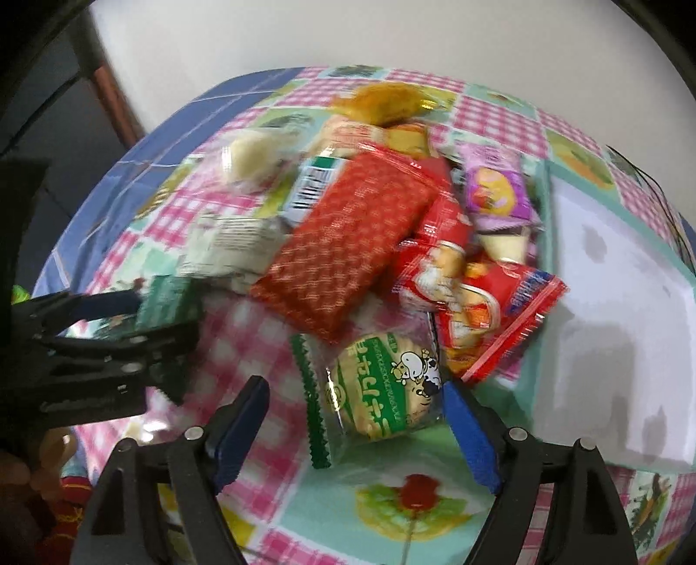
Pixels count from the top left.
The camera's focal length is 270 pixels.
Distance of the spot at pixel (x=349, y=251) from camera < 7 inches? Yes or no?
Yes.
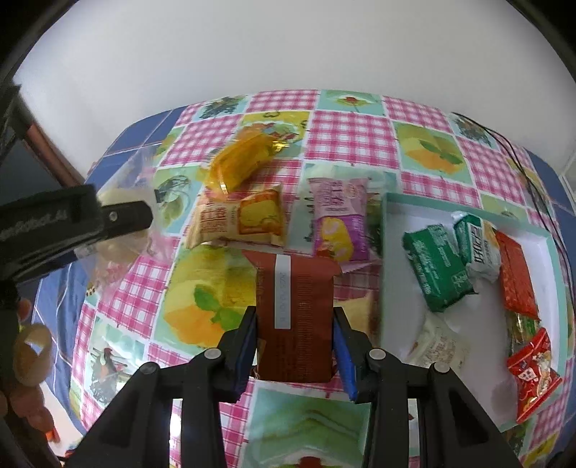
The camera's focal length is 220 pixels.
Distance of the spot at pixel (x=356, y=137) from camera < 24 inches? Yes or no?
Yes.
